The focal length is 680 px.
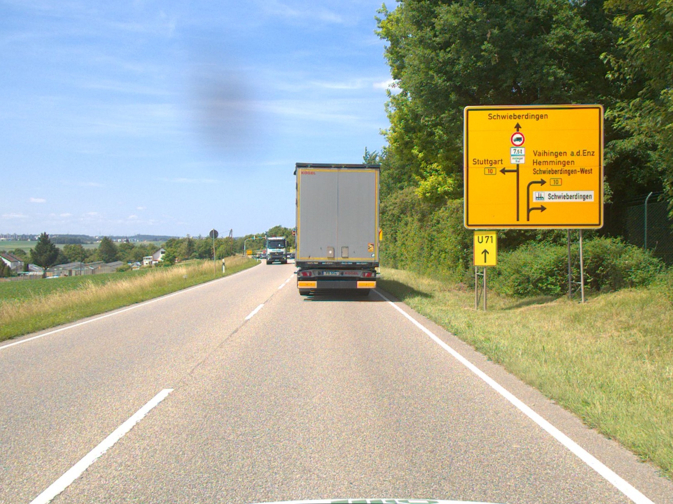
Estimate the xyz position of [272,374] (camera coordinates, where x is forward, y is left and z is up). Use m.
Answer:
(8.46, 0.79, -1.45)

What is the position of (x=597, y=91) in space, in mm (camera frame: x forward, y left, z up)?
(22281, -8633, 5072)

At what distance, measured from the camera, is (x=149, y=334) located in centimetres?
1301

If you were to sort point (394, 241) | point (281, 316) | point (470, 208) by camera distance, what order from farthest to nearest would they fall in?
point (394, 241), point (470, 208), point (281, 316)

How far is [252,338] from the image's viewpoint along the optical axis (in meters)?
11.9

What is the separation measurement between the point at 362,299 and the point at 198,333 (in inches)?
354

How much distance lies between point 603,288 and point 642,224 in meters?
7.93

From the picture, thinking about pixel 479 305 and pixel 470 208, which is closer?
pixel 470 208

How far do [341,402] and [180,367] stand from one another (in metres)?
3.00

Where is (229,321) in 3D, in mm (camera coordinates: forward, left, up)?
(14758, 2304, -1441)

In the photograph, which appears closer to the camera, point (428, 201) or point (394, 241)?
point (428, 201)

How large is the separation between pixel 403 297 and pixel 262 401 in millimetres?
14663

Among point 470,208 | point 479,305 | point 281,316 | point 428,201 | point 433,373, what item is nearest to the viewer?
point 433,373

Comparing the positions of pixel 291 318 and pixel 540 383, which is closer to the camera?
pixel 540 383

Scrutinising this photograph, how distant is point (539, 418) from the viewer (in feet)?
20.5

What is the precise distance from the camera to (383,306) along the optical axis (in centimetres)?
1864

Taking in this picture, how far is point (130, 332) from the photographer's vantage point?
536 inches

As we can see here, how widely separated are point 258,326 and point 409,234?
1225 inches

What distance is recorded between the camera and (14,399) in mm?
7307

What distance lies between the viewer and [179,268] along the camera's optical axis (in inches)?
1727

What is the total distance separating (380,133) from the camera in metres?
38.8

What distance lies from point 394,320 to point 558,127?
6.65m

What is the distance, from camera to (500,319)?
47.3 ft
